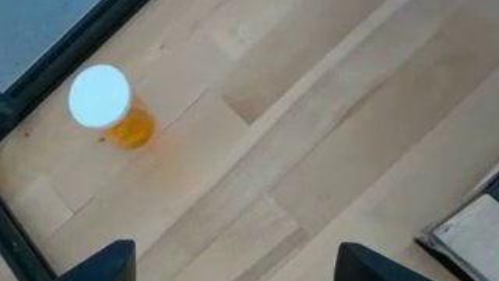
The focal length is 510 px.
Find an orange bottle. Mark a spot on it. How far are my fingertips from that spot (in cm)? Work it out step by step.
Where the fingertips would meet: at (238, 269), depth ≈ 11.0 cm
Orange bottle: at (109, 108), depth ≈ 34.4 cm
Ahead = object depth - fingertip depth = 34.4 - 11.0 = 23.4 cm
Right of the fingertips ≈ -6.6 cm
Down from the fingertips ≈ -6.8 cm
Straight-line distance = √(ahead² + right² + down²) = √(23.4² + (-6.6)² + (-6.8)²) = 25.2 cm
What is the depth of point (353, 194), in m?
0.357
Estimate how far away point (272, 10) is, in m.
0.403
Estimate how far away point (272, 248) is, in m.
0.363
